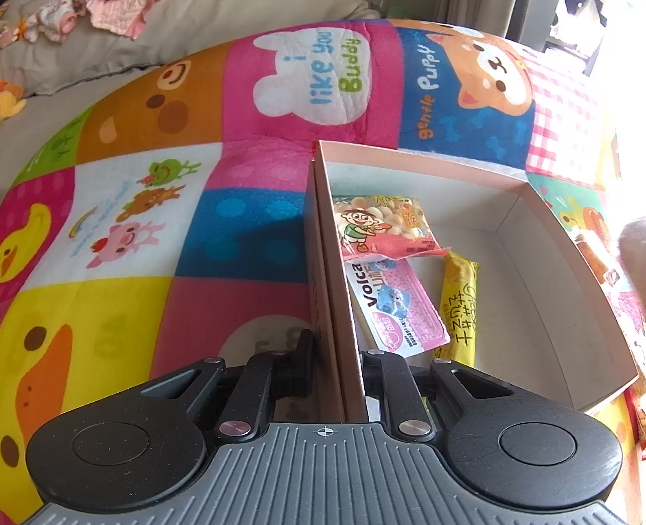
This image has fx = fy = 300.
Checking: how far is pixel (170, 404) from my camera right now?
The distance between the lens and pixel (170, 404) is 6.3 cm.
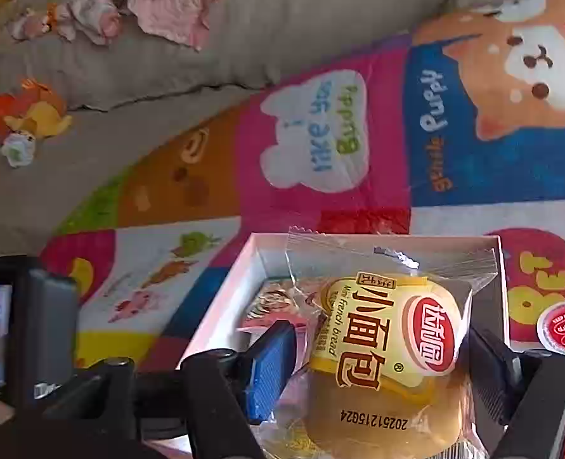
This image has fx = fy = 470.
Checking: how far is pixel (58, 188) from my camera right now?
The distance between the lens and pixel (58, 188) is 99.7 cm.
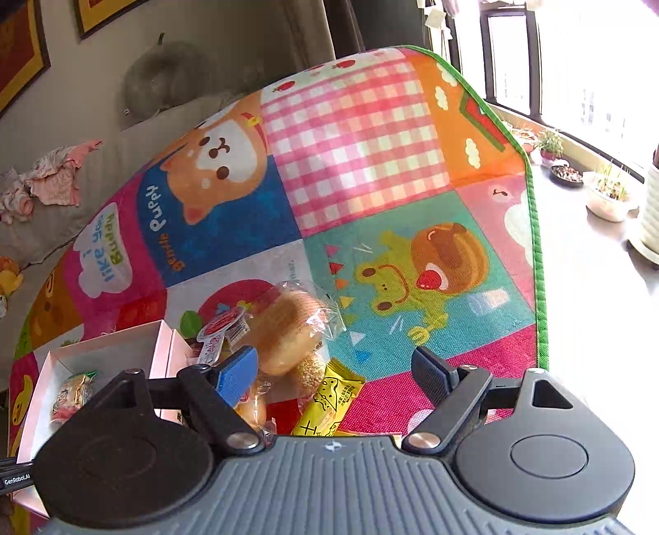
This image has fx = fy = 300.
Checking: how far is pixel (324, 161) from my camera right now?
The distance between the lens and pixel (324, 161) is 33.3 cm.
